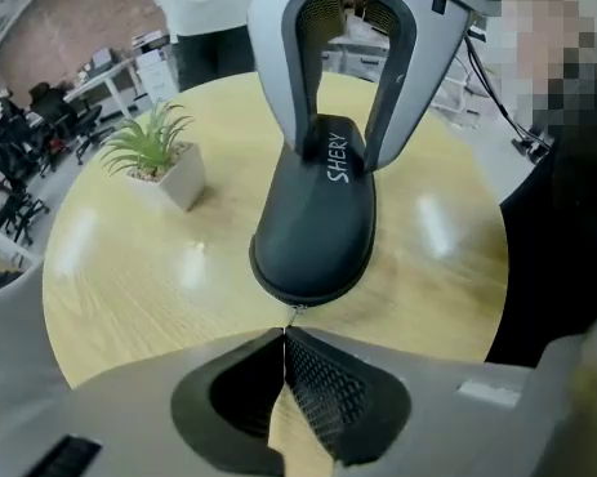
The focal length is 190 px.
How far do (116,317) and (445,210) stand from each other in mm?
304

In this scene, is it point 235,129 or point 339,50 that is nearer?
point 235,129

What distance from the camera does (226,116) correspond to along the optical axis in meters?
0.244

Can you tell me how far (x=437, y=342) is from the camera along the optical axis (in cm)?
11.3

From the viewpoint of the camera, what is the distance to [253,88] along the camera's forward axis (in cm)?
29.1

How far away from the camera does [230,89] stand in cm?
29.4

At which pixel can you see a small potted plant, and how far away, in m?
(151,155), 0.113 m

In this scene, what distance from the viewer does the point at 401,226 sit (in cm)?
15.6

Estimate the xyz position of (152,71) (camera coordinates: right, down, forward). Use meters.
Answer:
(-1.636, -1.904, 1.426)

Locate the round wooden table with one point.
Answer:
(132,271)

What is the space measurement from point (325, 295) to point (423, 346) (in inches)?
3.43

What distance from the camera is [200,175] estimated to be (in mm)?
158

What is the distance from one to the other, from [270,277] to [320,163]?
71mm

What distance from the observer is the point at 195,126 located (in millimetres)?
235

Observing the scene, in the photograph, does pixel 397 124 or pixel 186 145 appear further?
pixel 186 145

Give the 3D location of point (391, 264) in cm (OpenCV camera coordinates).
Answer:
(7.0, 2.0, 14.0)

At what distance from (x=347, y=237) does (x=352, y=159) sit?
0.172 ft

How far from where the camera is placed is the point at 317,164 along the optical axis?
108 mm

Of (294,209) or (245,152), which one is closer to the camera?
(294,209)
